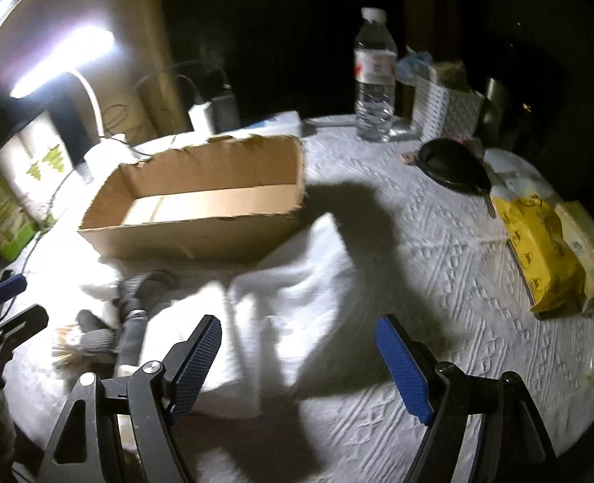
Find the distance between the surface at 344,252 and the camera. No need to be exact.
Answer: Maybe 16 cm.
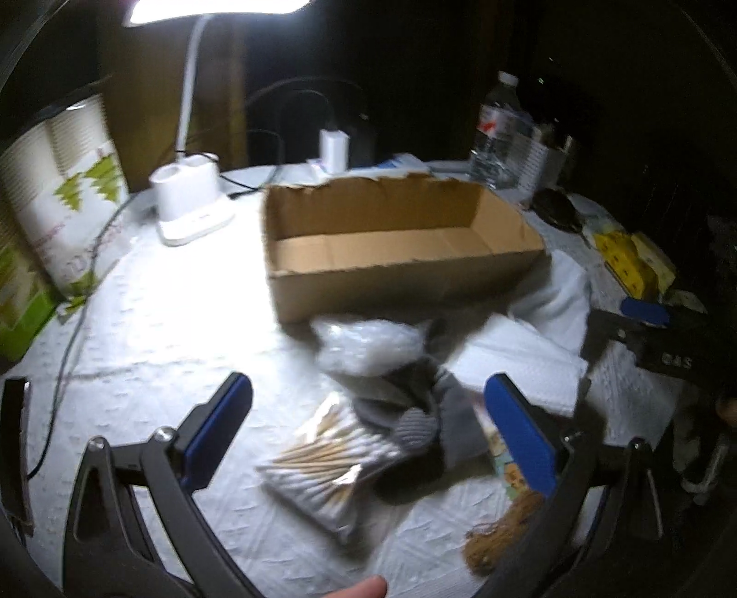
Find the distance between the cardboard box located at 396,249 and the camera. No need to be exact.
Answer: Maybe 31 cm.
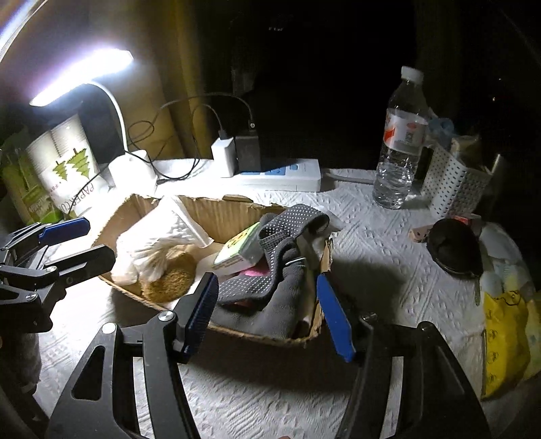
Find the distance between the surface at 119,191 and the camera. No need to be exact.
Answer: Maybe 36 cm.
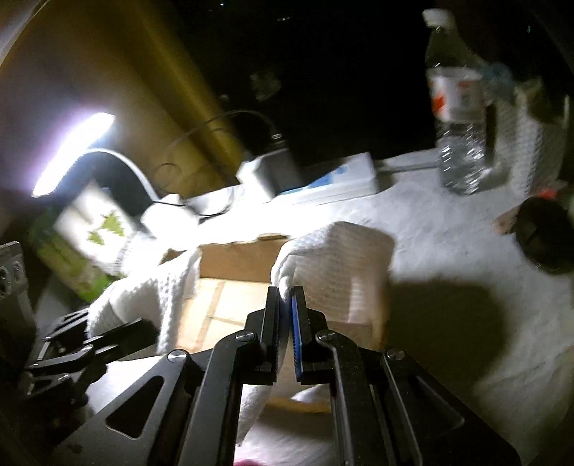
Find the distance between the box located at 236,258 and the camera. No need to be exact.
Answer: Maybe 23 cm.
